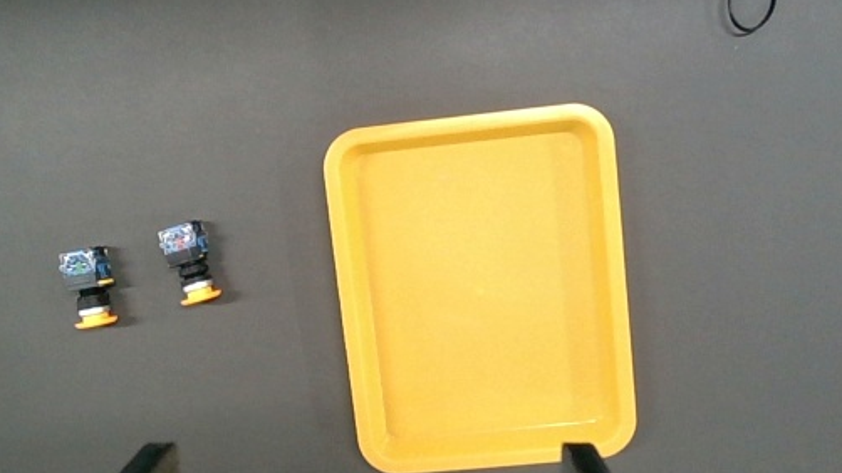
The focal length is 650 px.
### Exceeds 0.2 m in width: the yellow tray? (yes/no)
Yes.

